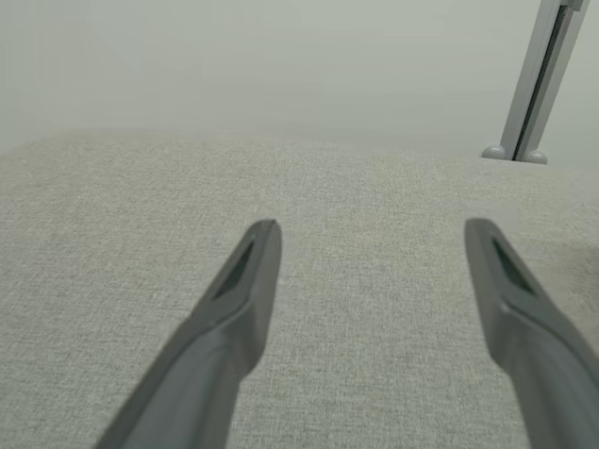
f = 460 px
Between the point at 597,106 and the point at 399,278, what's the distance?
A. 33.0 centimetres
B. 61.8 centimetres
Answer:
B
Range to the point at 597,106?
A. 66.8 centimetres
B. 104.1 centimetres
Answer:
A
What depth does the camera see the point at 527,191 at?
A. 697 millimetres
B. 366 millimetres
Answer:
B
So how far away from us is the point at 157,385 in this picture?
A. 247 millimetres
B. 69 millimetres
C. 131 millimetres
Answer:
B
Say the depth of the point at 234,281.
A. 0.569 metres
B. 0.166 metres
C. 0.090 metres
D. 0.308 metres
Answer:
C
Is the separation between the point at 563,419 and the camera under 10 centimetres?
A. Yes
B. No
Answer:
A
